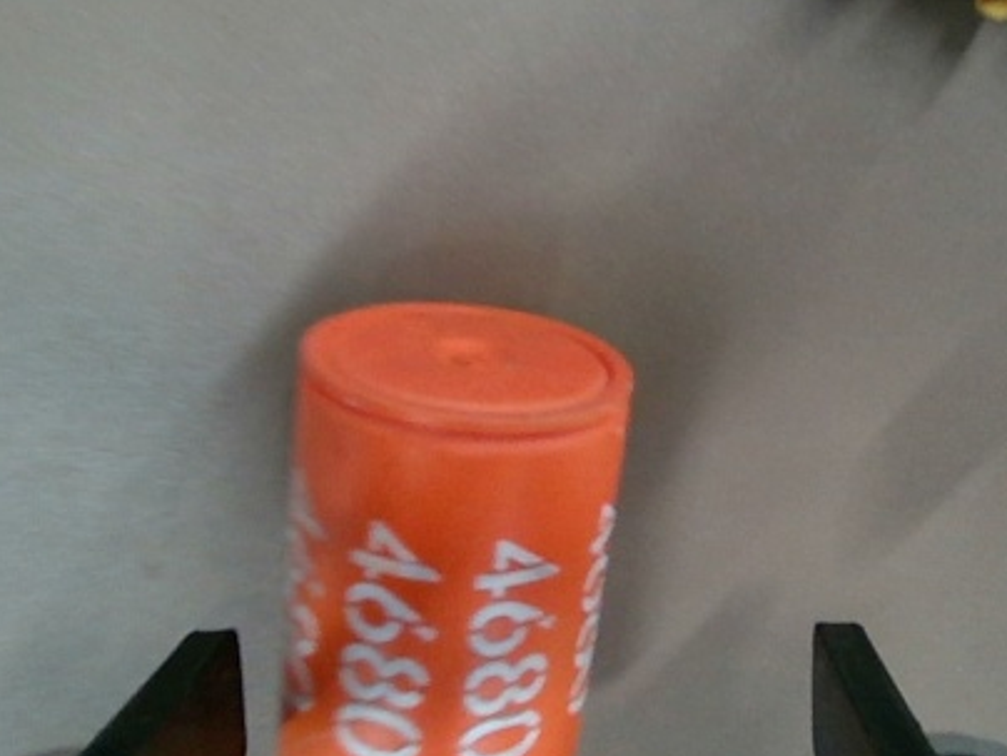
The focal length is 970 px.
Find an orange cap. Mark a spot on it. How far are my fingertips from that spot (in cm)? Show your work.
Where the fingertips would meet: pixel (532, 648), depth ≈ 16.4 cm
Orange cap: pixel (462, 427), depth ≈ 11.3 cm
Ahead = object depth − fingertip depth = 11.3 − 16.4 = -5.1 cm
Right of the fingertips ≈ -0.5 cm
Down from the fingertips ≈ -4.5 cm
Total distance = √(ahead² + right² + down²) = √((-5.1)² + (-0.5)² + (-4.5)²) = 6.8 cm
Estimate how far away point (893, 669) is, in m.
0.182
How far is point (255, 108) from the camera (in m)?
0.143
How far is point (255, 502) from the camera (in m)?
0.159
